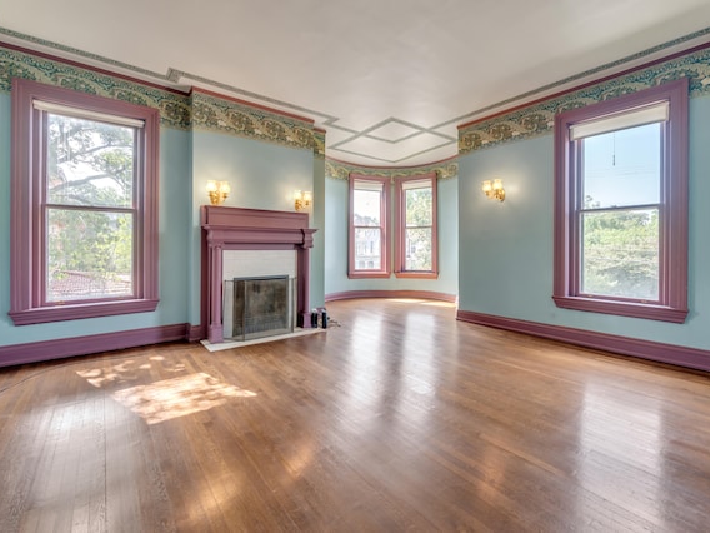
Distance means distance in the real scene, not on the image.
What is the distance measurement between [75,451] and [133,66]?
3.97m

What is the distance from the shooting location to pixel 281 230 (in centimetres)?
506

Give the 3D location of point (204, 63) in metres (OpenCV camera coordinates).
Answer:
(-1.67, -2.26, 3.92)

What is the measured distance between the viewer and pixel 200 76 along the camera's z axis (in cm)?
423

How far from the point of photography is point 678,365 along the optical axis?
356 cm

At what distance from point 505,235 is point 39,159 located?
5.86 metres

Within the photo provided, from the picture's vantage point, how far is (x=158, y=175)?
448 centimetres

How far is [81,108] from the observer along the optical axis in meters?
4.01

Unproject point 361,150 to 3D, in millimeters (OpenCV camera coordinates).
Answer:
(150, -2396, 7197)

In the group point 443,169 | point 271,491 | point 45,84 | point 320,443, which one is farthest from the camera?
point 443,169

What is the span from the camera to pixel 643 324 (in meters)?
3.84

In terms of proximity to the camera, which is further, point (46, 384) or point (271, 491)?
point (46, 384)

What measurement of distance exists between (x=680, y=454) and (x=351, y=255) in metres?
6.89

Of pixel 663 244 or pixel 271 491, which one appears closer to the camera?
pixel 271 491

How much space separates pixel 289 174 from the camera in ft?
17.4

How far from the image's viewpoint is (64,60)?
389 cm

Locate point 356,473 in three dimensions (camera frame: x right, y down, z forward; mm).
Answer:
(12, 1116, 1877)

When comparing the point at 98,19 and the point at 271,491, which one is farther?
the point at 98,19

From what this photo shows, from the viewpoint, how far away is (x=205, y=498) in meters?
1.70

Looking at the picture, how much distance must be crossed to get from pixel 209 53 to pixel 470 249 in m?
4.43

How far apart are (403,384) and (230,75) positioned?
3.98 meters

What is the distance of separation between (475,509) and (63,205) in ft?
15.8

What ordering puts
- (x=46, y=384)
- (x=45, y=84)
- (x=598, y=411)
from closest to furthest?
1. (x=598, y=411)
2. (x=46, y=384)
3. (x=45, y=84)
